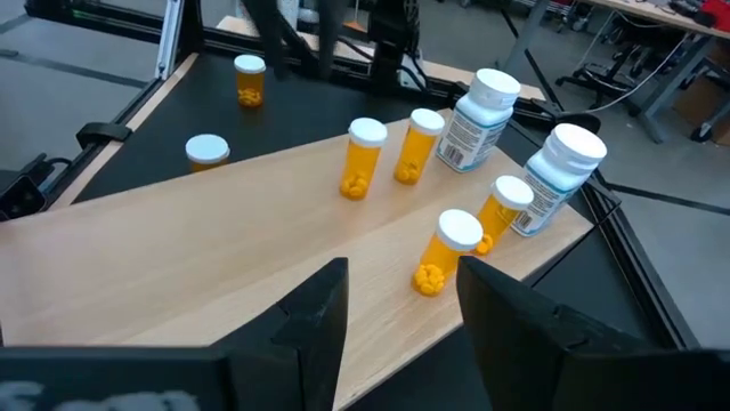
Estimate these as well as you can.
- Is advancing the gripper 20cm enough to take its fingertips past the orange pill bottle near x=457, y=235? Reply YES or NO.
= YES.
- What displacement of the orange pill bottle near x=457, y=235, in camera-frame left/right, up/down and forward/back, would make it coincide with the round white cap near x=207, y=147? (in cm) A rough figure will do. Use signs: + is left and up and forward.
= [23, 8, 21]
